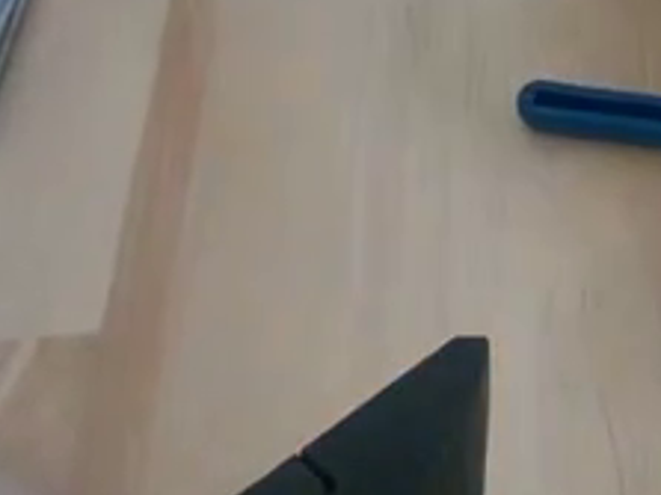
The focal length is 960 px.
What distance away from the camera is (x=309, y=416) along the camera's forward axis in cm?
19.6

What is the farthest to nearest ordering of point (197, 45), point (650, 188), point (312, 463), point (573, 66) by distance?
point (197, 45) → point (573, 66) → point (650, 188) → point (312, 463)

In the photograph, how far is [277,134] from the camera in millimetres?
234

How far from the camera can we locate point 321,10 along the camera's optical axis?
25.1cm

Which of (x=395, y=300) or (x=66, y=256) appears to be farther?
(x=66, y=256)

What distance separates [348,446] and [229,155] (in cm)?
16.3

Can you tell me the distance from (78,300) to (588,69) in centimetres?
12.4

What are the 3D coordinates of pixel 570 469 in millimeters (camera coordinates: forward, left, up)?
(174, -44, -41)

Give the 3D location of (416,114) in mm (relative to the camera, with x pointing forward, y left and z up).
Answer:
(226, -20, 31)

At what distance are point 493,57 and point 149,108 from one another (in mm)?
85

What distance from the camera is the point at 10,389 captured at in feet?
0.719

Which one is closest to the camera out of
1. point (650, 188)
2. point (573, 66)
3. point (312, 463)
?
point (312, 463)

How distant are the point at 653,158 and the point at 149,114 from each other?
4.82 inches

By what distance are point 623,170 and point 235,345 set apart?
9.0 cm

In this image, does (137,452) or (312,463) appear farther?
(137,452)

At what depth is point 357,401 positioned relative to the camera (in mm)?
194

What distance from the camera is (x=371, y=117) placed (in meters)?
0.229

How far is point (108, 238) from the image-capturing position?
233 millimetres

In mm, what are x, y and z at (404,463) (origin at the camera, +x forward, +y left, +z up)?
(74, -6, -16)

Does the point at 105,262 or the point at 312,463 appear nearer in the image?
the point at 312,463

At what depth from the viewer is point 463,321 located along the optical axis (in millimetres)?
196

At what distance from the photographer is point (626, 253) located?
192 mm

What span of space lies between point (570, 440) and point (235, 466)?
0.065m
